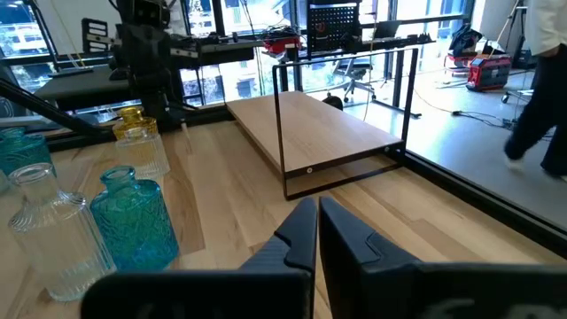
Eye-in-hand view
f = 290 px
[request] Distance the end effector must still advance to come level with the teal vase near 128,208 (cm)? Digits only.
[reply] 13.5
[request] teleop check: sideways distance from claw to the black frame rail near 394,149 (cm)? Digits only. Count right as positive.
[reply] 15.3
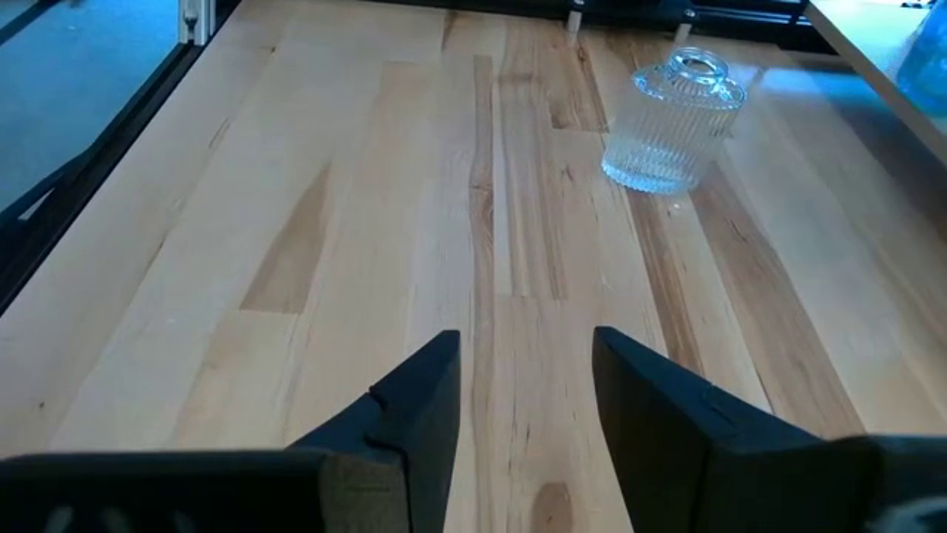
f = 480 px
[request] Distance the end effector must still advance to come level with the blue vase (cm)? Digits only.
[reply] 27.1
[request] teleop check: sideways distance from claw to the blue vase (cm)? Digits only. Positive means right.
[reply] 30.3
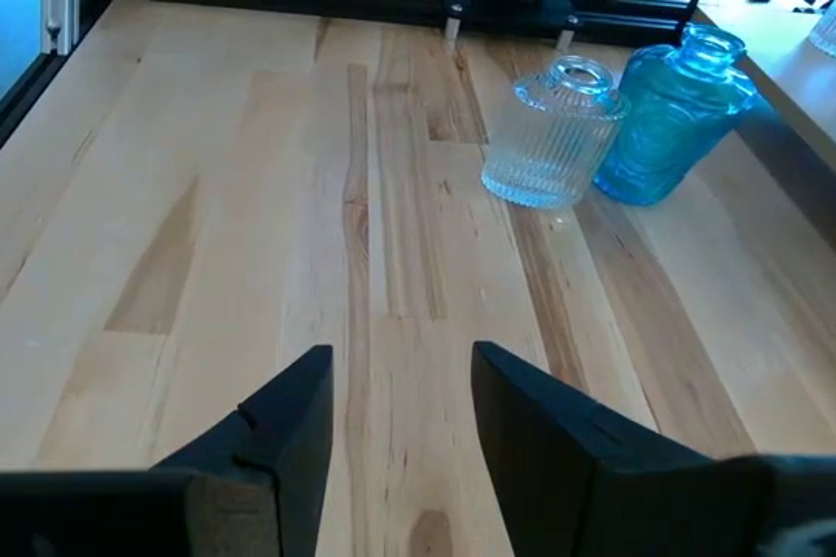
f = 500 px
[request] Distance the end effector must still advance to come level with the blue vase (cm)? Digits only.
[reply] 19.7
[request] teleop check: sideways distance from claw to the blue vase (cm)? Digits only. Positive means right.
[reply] 17.3
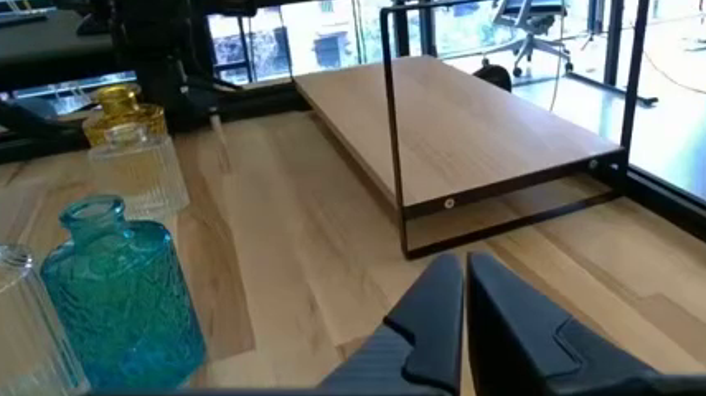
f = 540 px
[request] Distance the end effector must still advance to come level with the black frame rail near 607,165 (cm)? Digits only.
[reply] 34.6
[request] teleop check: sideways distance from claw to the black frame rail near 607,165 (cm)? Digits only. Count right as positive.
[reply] 15.9
